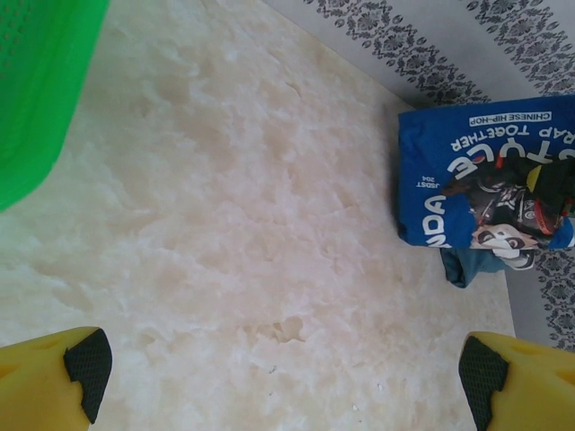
Query: Under 20 cm from the camera, the blue t-shirt at <476, 171>? Answer yes or no.
Result: no
Query: Under 100 cm from the camera, pixel <425, 206>? Answer yes or no.
Result: yes
Query: Under 50 cm from the camera, pixel <181, 243>? Answer yes or no.
Result: yes
Query: Under 20 cm from the camera, pixel <173, 71>? Answer yes or no.
Result: no
Query: Under 40 cm from the camera, pixel <45, 224>? Answer yes or no.
Result: yes
